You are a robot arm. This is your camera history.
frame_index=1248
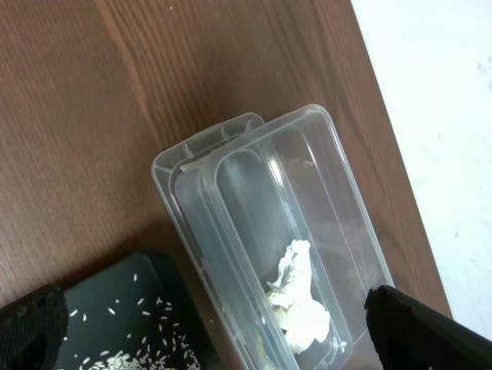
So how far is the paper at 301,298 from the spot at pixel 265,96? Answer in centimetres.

22.9

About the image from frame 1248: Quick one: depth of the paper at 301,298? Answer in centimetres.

35.8

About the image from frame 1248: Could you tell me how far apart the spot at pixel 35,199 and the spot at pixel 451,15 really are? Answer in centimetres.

49.2

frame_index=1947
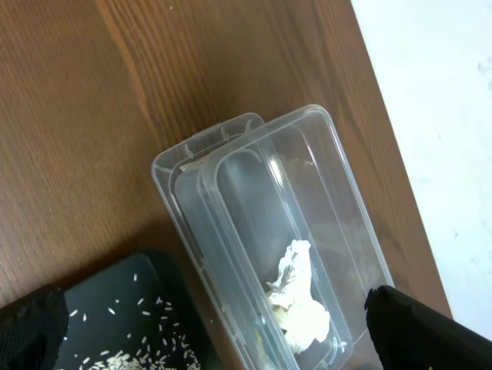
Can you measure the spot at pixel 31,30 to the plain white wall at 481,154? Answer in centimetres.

52.6

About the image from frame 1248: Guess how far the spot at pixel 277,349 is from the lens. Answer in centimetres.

28.7

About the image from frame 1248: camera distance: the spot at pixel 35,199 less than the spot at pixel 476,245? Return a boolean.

true

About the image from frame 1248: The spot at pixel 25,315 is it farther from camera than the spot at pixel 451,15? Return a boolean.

false

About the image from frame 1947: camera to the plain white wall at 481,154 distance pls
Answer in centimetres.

45.3

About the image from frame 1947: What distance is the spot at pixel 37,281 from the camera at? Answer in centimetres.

25.4

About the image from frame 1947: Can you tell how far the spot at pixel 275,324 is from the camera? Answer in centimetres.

26.8

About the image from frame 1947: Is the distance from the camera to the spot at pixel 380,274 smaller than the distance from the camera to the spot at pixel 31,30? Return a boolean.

false

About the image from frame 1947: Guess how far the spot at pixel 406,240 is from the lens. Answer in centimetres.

52.7

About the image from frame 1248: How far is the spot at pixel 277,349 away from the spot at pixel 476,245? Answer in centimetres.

38.1

